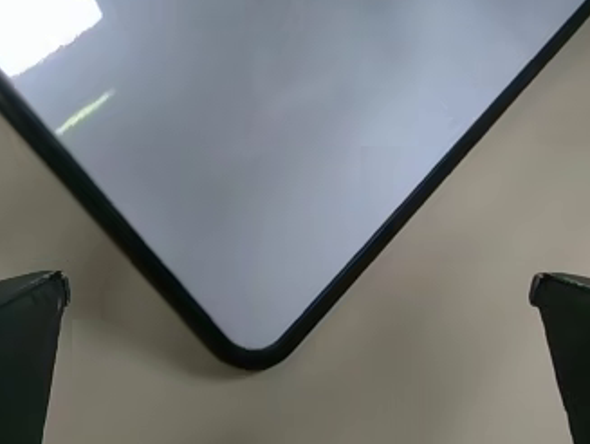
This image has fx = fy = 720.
> distance camera the point at <311, 9>
I need it in metres. Digits only.
0.152
> What depth does the camera see the point at <125, 6> at? I need it in metres. Digits only.
0.132
> need distance the point at <143, 6> to the point at <311, 9>
I need it in metres. Digits only.
0.037
> Need depth of the point at <410, 71> from the camera. I need it in metres. Digits only.
0.165
> what is distance of the point at <388, 226> to the camera
I need it in metres. Digits only.
0.162
> If I'm looking through this camera, how far away is the point at <242, 168>? I need it in metres. Digits only.
0.142
